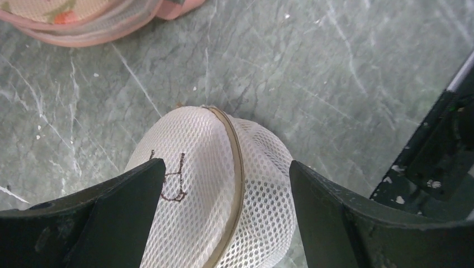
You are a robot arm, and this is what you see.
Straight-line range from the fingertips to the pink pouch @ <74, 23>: 7.9 in.
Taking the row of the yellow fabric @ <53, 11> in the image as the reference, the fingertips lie below it.
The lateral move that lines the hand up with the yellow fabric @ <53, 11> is 6.5 in left.
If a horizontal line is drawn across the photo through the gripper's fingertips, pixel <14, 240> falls below it.
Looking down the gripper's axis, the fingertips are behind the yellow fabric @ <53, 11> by 5.8 in.
